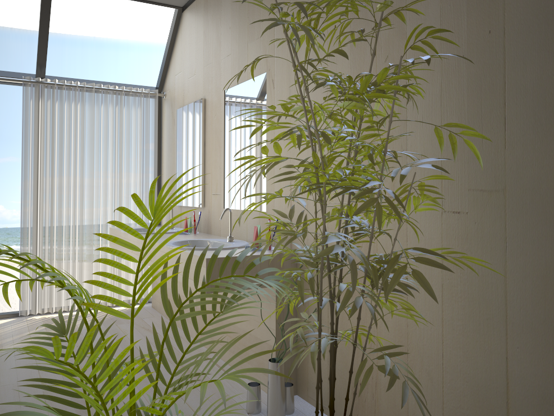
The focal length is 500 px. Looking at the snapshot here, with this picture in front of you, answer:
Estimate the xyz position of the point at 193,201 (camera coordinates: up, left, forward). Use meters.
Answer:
(0.05, 0.69, 4.10)

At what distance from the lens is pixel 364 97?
1.16 meters

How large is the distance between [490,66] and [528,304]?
0.78 metres

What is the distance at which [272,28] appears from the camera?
2956 mm

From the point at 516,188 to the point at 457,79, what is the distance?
0.46m

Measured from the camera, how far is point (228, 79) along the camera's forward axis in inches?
138

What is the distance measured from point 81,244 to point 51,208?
418 mm

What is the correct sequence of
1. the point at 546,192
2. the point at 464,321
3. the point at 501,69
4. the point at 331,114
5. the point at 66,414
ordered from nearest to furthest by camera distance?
the point at 66,414 → the point at 331,114 → the point at 546,192 → the point at 501,69 → the point at 464,321

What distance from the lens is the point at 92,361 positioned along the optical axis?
1026 millimetres

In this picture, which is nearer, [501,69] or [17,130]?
[501,69]

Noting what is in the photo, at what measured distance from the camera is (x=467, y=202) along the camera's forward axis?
5.75 feet

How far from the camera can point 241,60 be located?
3.34m

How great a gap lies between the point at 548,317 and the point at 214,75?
9.56 feet

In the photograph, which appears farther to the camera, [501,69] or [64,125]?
[64,125]

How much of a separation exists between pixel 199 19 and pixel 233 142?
1.26 m

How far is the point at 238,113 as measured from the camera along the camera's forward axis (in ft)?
11.1

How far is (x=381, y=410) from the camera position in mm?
2174

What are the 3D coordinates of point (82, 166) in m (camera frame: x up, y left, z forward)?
(0.38, 1.78, 4.52)

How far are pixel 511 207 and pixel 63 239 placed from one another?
390 centimetres

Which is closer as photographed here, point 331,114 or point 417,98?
point 331,114

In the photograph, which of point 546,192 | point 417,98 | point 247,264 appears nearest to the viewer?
point 546,192

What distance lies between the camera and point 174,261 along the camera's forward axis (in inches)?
115

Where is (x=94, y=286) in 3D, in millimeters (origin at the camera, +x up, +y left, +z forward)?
(-721, 1688, 4629)
